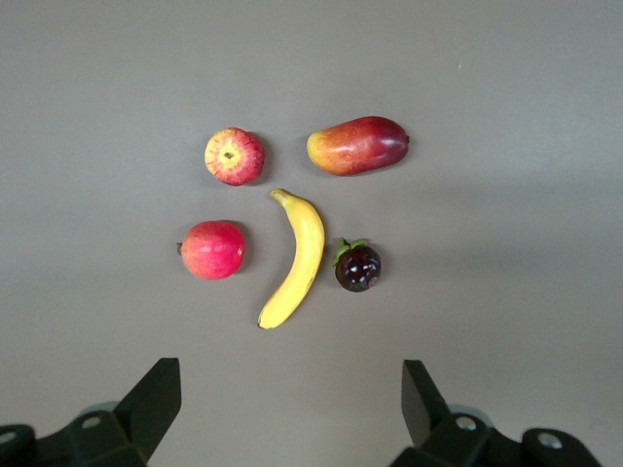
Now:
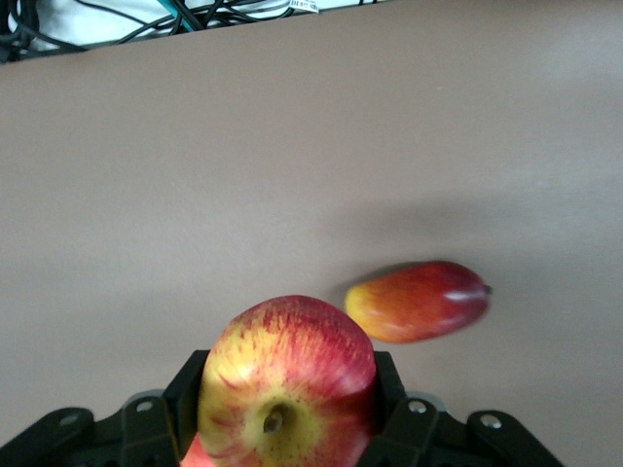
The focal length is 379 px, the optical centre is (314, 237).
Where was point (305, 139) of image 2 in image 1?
[287, 18]
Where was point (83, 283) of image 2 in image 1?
[114, 124]
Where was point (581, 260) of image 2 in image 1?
[485, 129]
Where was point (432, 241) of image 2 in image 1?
[377, 107]
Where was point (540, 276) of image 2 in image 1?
[454, 139]
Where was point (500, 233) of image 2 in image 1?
[428, 103]
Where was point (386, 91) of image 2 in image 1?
out of view
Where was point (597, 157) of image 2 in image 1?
[508, 48]
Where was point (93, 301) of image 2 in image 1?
[122, 138]
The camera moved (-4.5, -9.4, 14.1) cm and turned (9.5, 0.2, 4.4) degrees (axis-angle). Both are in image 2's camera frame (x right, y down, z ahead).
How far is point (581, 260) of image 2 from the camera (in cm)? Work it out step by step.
In image 1: (485, 129)
Lens distortion: small
Without the rotation = (485, 129) rotated by (-9.5, -0.2, -4.4) degrees = (471, 182)
Shift in x = 471 - 581 = -110 px
Pixels from centre = 471 - 314 = 157 px
Depth = (focal length · move right - pixels from centre · move ahead) / shift = (379 · (-4.5) - 157 · 14.1) / (-110) = (-1705.5 - 2213.7) / (-110) = -3919.2 / (-110) = 35.6 cm
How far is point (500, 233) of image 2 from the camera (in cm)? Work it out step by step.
In image 1: (428, 103)
Lens distortion: small
Without the rotation = (428, 103) rotated by (-9.5, -0.2, -4.4) degrees = (414, 163)
Shift in x = 414 - 500 = -86 px
Pixels from centre = 414 - 314 = 100 px
Depth = (focal length · move right - pixels from centre · move ahead) / shift = (379 · (-4.5) - 100 · 14.1) / (-86) = (-1705.5 - 1410) / (-86) = -3115.5 / (-86) = 36.2 cm
